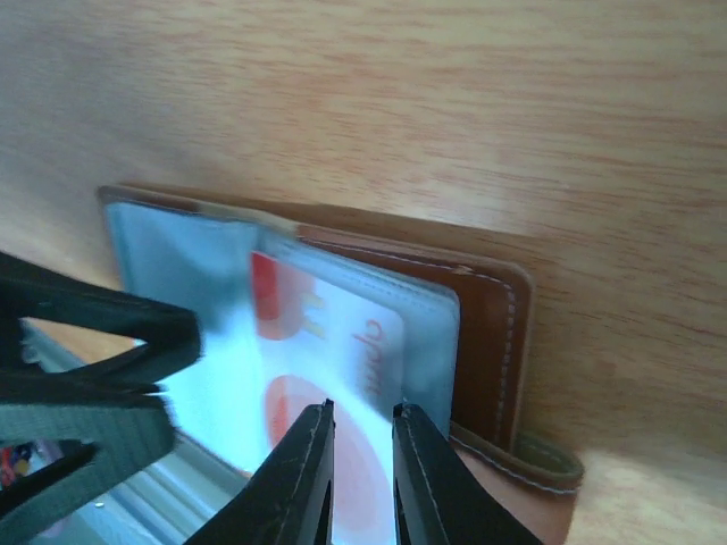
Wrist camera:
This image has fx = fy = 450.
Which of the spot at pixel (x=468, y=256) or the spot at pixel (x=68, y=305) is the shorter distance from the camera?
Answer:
the spot at pixel (x=468, y=256)
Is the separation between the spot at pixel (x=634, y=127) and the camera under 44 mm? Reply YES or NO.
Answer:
NO
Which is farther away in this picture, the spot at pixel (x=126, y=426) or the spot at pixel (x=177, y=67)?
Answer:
the spot at pixel (x=177, y=67)
